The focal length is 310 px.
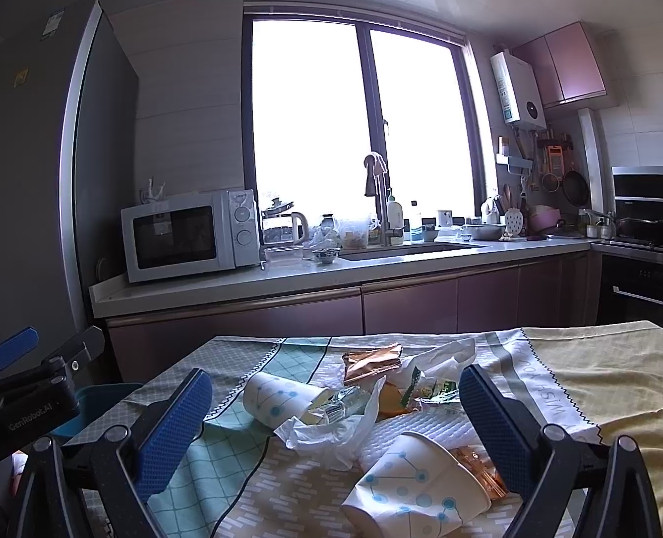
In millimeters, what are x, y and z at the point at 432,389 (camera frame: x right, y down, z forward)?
(107, 126, 292)

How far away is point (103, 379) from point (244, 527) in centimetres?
74.2

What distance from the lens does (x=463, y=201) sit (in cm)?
179.2

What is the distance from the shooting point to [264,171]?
55.55 inches

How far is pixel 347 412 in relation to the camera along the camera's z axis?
0.245 metres

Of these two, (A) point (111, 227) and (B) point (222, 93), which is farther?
(B) point (222, 93)

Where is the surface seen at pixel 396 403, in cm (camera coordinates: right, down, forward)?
(6.7, 13.8, 28.8)

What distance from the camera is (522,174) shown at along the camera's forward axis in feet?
5.391

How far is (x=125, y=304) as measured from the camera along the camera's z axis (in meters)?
0.665

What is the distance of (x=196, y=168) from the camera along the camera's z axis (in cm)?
120.4

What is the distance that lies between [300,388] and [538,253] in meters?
1.218

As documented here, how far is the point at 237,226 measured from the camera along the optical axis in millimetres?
933

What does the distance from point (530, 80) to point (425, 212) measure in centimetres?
141.7

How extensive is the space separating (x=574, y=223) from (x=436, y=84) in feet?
4.318

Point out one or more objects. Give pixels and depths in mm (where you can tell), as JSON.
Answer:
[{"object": "white dotted paper cup", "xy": [413, 491], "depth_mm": 157}, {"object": "bench", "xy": [630, 379]}]

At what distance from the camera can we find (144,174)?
1126 mm

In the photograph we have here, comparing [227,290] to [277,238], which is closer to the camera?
[227,290]

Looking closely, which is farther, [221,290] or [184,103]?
[184,103]
